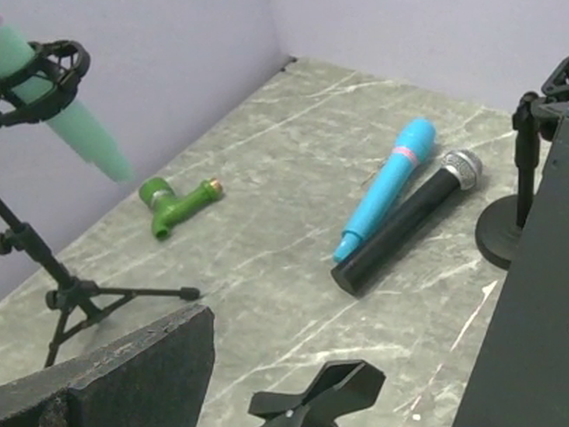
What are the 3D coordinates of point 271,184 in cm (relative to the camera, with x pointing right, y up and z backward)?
(-1.3, 3.7, -83.0)

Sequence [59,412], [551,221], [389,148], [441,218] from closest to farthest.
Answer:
[59,412] → [551,221] → [441,218] → [389,148]

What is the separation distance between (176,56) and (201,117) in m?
0.104

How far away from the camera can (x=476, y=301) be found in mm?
612

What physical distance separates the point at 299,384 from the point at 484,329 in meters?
0.192

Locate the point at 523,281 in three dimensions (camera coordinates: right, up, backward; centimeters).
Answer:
(16.5, -4.7, -40.0)

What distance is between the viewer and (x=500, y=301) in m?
0.420

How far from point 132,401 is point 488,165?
0.703 m

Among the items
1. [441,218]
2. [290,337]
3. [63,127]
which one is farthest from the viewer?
[441,218]

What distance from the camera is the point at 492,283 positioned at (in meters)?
0.622

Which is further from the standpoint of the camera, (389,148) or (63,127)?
(389,148)

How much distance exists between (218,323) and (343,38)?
19.75 inches

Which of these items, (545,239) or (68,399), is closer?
(68,399)

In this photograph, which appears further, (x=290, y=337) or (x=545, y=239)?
(x=290, y=337)

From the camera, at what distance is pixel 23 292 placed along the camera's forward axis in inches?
31.96

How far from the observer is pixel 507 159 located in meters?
0.748

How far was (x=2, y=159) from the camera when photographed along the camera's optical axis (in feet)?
2.627

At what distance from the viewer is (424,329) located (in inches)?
23.88

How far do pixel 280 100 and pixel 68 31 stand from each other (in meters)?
0.299

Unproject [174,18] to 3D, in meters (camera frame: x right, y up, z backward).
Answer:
(-0.146, 0.269, -0.909)

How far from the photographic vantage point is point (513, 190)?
70.9cm

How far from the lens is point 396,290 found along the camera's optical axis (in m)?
0.652

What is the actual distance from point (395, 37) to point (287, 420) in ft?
2.220
